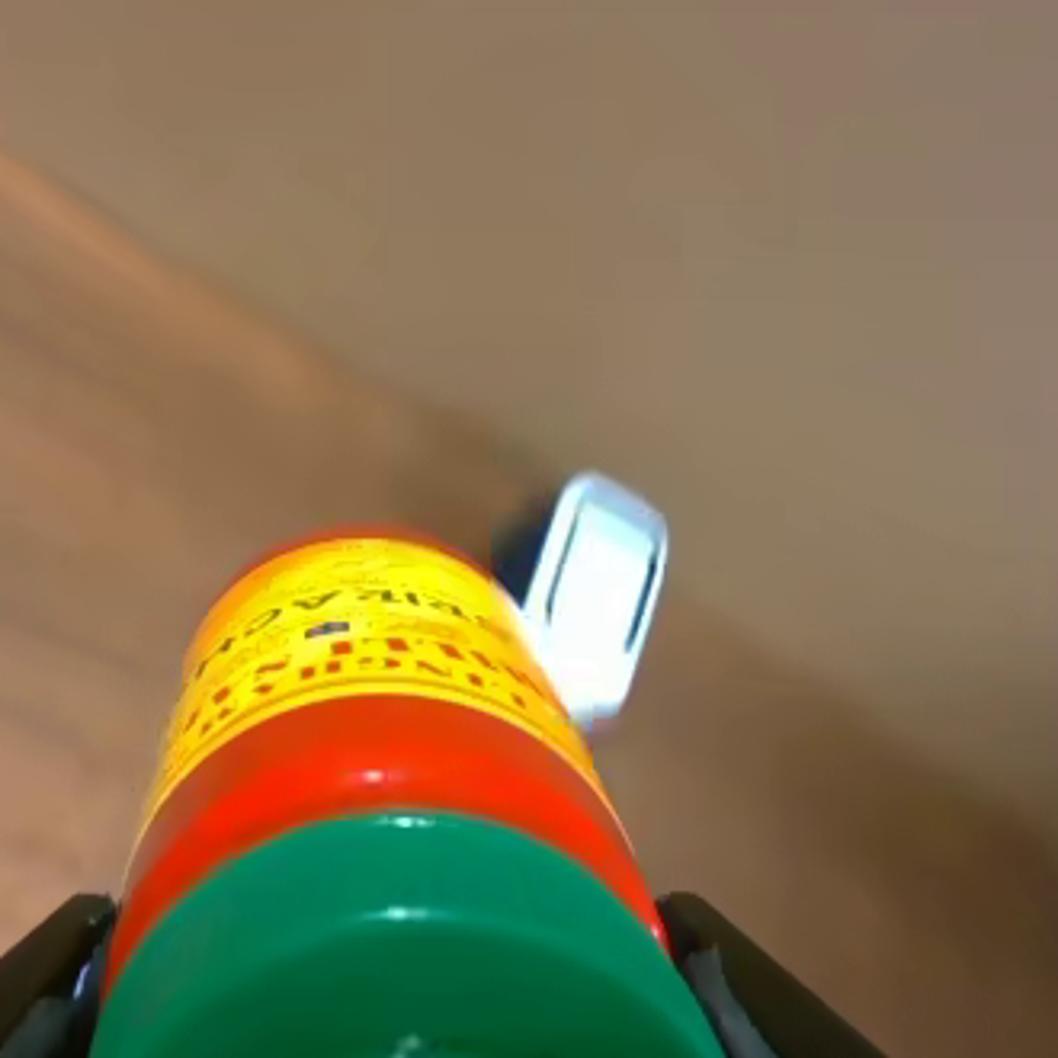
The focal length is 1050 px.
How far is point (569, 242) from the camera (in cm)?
52.7
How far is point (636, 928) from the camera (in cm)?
7.2
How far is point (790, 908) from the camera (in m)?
0.726
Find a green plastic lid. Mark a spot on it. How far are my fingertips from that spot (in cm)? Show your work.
Where the fingertips would meet: at (380, 947), depth ≈ 9.5 cm
Green plastic lid: at (399, 992), depth ≈ 6.3 cm
Forward = object depth − fingertip depth = 6.3 − 9.5 = -3.2 cm
Right of the fingertips ≈ 0.1 cm
Down from the fingertips ≈ -0.9 cm
Straight-line distance = √(forward² + right² + down²) = √((-3.2)² + 0.1² + (-0.9)²) = 3.3 cm
